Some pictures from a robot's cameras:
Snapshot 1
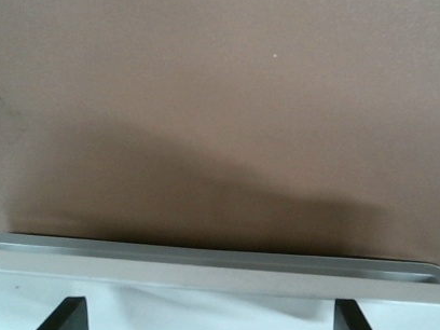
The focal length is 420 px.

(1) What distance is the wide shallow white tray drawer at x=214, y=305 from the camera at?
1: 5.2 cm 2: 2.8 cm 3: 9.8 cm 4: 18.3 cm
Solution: 4
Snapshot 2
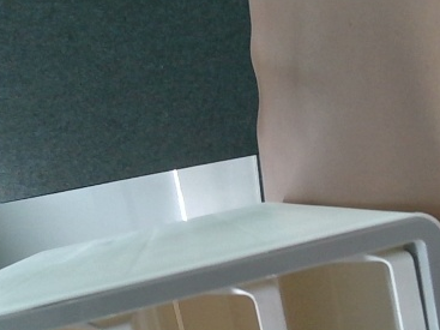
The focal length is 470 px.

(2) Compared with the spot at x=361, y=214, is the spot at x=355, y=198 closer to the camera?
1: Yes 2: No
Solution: 2
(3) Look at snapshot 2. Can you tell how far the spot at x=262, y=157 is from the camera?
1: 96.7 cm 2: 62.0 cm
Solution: 2
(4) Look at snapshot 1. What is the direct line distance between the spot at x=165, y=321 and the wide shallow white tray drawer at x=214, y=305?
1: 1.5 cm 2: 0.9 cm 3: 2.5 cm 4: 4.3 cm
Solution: 3
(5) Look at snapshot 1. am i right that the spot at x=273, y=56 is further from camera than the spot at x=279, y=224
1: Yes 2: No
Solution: 2
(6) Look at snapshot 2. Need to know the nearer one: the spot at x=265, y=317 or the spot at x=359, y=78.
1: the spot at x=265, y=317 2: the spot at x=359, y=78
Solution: 1
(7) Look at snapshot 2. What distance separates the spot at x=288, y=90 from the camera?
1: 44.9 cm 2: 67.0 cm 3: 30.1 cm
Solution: 1
